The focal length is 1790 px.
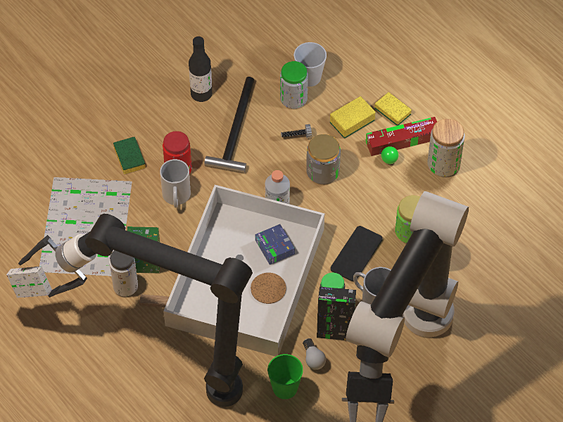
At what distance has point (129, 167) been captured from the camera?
15.632 ft

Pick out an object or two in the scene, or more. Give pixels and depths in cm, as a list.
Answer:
- hammer [233, 134]: 482.3 cm
- box [274, 244]: 462.3 cm

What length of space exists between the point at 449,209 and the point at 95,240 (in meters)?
0.83

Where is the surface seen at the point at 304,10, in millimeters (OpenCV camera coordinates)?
(65, -570, 5093)

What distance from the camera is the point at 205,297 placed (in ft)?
14.99

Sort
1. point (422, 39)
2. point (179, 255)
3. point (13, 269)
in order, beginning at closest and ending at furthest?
point (179, 255), point (13, 269), point (422, 39)

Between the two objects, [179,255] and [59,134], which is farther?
[59,134]

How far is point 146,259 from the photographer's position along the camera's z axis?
410.5 cm

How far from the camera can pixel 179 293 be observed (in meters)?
4.57

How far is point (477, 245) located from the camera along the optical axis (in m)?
4.66

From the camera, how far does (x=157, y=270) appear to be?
15.092 feet

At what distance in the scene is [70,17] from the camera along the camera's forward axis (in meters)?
5.08

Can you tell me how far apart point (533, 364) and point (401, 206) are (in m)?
0.52

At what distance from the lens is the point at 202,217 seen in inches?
181.80

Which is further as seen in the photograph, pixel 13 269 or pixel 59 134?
pixel 59 134

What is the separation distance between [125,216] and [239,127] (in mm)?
406

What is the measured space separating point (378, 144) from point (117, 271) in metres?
0.81

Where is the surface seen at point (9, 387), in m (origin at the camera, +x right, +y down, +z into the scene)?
(-0.674, 0.439, 4.431)
